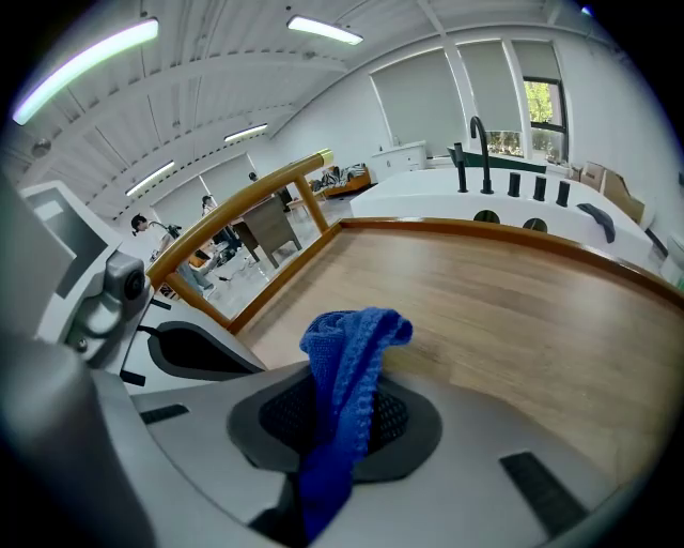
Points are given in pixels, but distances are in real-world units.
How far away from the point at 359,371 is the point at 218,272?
13.264 ft

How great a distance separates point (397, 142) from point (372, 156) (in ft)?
2.109

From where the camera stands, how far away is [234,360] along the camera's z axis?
10.3 cm

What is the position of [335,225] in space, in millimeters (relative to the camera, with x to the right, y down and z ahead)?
(-6, -106, 288)

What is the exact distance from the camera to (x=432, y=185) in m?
0.679

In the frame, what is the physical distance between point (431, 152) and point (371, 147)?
51.65 inches

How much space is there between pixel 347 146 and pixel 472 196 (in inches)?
160.45

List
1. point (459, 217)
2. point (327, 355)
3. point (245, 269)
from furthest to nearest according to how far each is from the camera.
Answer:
point (245, 269) → point (459, 217) → point (327, 355)

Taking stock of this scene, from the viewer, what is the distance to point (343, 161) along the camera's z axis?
359.1 cm

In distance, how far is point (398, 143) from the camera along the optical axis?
2663 mm

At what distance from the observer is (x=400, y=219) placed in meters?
0.211

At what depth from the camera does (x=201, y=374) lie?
0.241ft

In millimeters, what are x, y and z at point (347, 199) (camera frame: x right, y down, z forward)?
(223, -1918, 3471)

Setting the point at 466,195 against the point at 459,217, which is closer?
the point at 466,195

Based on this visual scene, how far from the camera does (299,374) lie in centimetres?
8.7

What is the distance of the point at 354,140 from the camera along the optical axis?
3.068 metres

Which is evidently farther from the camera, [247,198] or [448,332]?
[247,198]

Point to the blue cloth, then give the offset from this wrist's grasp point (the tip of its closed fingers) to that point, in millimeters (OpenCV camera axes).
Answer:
(347, 353), offset (12, -17, -27)
